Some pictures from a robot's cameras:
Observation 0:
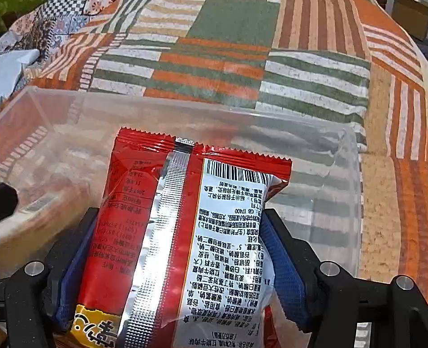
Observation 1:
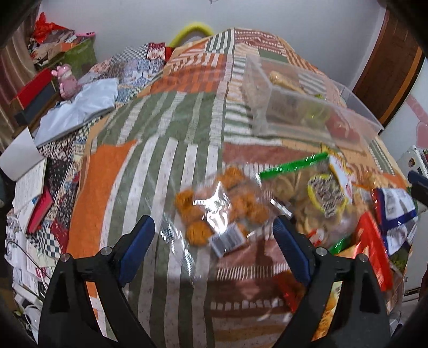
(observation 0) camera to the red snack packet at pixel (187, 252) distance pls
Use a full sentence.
The red snack packet at pixel (187, 252) lies at roughly 88 mm from the camera.

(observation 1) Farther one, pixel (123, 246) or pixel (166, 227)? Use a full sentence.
Of the two, pixel (123, 246) and pixel (166, 227), the farther is pixel (166, 227).

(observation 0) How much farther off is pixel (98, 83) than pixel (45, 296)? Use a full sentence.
The difference in camera distance, pixel (98, 83) minus pixel (45, 296), is 234 mm.

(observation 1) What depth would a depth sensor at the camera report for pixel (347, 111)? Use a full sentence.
Pixel (347, 111) sits 165 mm from the camera.

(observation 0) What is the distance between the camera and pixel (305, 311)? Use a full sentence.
The estimated depth of pixel (305, 311) from the camera is 70 mm.

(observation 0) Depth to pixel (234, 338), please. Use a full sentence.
From the lens, pixel (234, 338) is about 78 mm away.

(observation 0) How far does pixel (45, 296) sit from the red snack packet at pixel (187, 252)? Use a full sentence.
The distance of the red snack packet at pixel (187, 252) from pixel (45, 296) is about 47 mm.

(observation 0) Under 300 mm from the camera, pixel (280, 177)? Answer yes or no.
yes

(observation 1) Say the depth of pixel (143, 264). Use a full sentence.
Pixel (143, 264) lies at roughly 116 mm from the camera.

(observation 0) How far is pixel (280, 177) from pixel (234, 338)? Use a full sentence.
The distance of pixel (280, 177) from pixel (234, 338) is about 70 mm.

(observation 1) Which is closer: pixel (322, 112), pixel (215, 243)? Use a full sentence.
Of pixel (322, 112) and pixel (215, 243), the one in front from the camera's view is pixel (215, 243).

